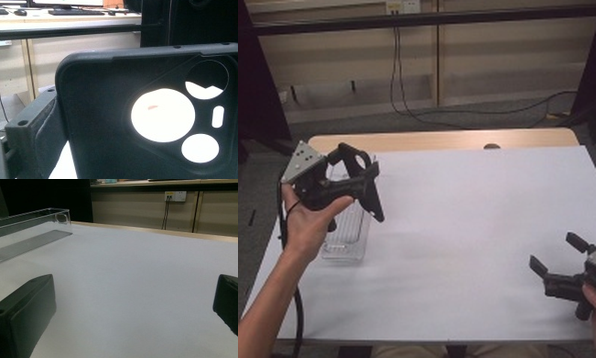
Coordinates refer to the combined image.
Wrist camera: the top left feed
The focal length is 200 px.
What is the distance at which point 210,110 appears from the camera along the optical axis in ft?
0.279

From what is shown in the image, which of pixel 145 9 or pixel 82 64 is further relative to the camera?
pixel 145 9

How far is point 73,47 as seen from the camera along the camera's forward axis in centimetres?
156.1

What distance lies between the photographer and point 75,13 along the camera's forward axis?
1600 millimetres

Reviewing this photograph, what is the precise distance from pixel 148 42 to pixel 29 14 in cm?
86.0

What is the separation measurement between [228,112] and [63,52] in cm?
154.8

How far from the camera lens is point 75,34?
42.98 inches

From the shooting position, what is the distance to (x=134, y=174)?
94 millimetres

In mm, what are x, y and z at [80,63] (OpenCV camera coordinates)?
(-15, -10, 79)

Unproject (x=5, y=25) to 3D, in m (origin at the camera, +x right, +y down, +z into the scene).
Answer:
(-0.654, -0.370, 1.169)

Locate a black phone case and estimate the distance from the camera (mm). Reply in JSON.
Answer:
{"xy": [111, 154], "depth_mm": 91}

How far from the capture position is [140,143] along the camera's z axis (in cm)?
8.9

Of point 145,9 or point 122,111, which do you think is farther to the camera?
point 145,9

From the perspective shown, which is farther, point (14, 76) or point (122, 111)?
point (14, 76)

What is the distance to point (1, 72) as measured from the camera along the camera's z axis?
1.299 metres

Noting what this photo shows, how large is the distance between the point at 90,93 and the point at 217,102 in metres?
0.055

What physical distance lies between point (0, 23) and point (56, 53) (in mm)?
412

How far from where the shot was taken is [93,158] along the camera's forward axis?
0.302ft
